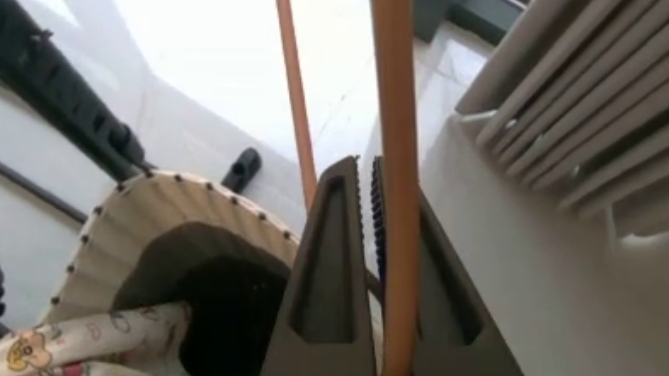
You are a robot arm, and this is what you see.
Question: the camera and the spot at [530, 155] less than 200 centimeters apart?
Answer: Yes.

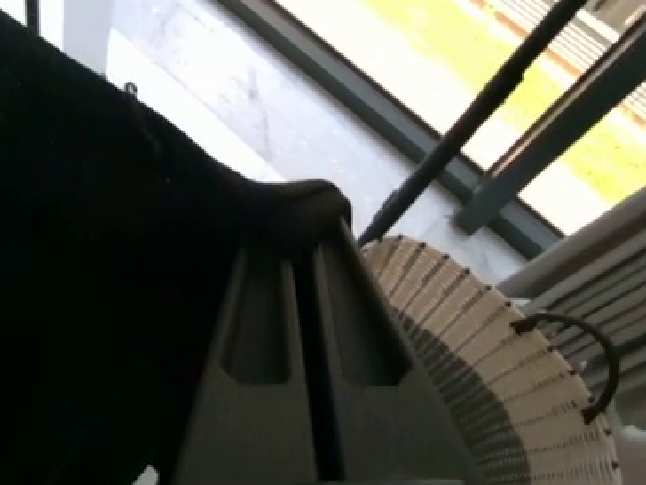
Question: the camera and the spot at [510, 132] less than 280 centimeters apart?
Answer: Yes.

